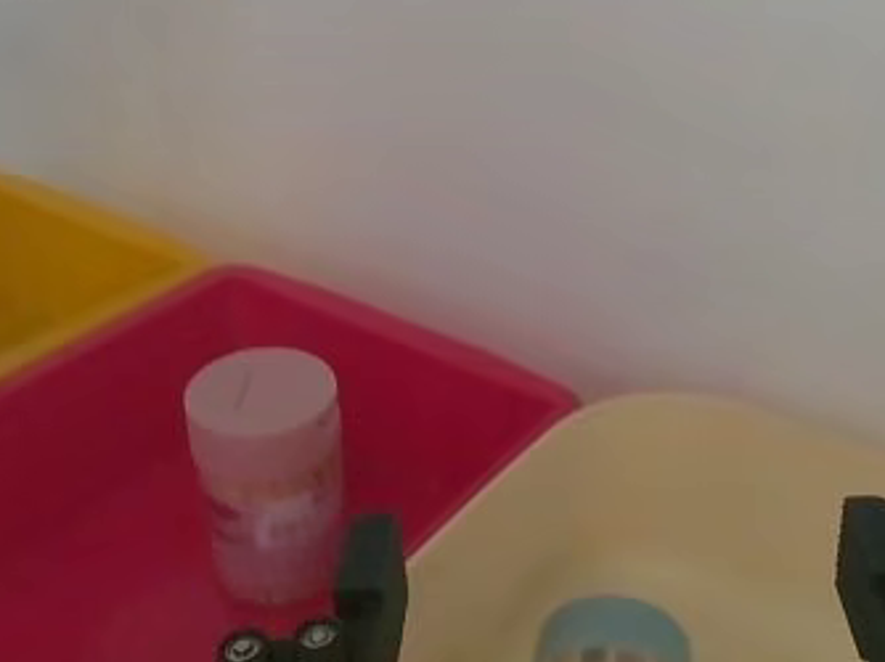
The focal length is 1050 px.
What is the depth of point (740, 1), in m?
0.329
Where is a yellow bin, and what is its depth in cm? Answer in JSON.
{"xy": [27, 263], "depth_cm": 49.3}
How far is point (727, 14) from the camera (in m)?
0.334
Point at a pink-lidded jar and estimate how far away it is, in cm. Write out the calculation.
Pixel: (263, 419)
Endpoints: (256, 347), (281, 606)
Apparent size = √((281 − 256)² + (606 − 347)²) = 260 px
Actual size ≈ 8.9 cm
Depth = focal length × actual size / apparent size = 1050 × 8.9 / 260 = 35.9 cm
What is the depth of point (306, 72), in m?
0.458
